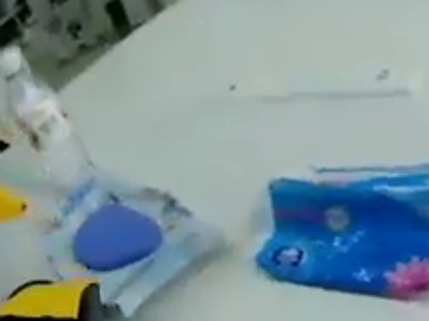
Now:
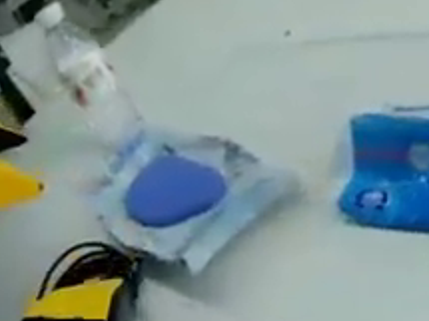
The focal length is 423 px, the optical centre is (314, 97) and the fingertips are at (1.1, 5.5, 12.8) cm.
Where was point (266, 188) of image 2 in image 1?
[196, 242]
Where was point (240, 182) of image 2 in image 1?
[173, 234]
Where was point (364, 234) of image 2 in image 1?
[281, 288]
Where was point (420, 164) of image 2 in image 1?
[335, 226]
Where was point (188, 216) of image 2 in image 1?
[127, 262]
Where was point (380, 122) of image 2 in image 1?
[297, 186]
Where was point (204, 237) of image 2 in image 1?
[136, 285]
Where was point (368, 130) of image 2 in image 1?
[286, 193]
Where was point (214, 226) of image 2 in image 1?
[146, 274]
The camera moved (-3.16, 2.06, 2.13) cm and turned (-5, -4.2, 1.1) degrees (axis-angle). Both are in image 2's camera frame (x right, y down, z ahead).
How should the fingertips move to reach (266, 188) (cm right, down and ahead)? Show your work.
Same point in image 1: (196, 242)
Lens distortion: too large to triangulate
Depth ~ 28.0 cm
Right of the camera = (x - centre x) * depth / focal length = (266 - 314) * 28.0 / 423 = -3.2 cm
Down from the camera = (y - centre y) * depth / focal length = (188 - 97) * 28.0 / 423 = 6.0 cm
Offset = (right, down, depth) - fingertips = (-3.2, 6.0, 28.0) - (1.1, 5.5, 12.8) = (-4.3, 0.5, 15.2) cm
Between the fingers? no
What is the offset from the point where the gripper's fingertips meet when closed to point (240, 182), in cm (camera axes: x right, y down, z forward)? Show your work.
Same point in image 1: (173, 234)
Lens distortion: too large to triangulate
Depth ~ 30.7 cm
Right of the camera ~ -5.5 cm
Down from the camera ~ 6.3 cm
Offset = (right, down, depth) - fingertips = (-5.5, 6.3, 30.7) - (1.1, 5.5, 12.8) = (-6.6, 0.8, 17.9) cm
Between the fingers? no
